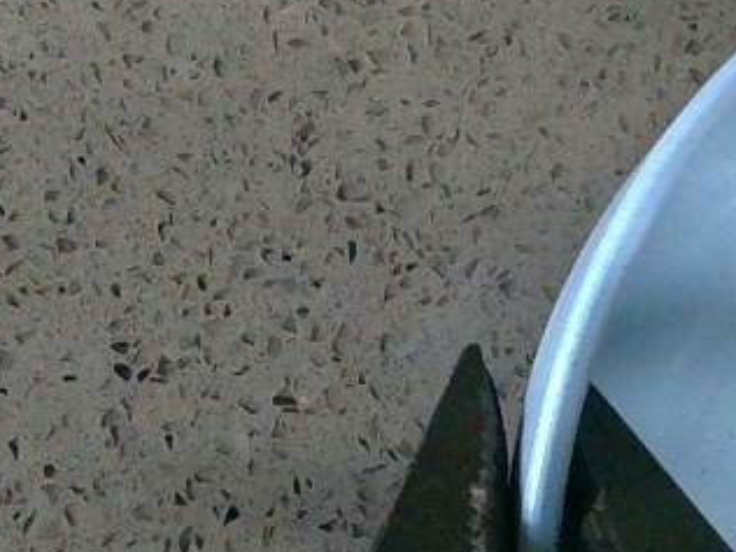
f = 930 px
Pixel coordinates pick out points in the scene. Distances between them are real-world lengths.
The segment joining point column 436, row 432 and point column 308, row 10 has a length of 8.1 cm.
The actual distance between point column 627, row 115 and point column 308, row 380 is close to 6.4 cm.
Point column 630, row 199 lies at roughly 8.6 cm from the camera.
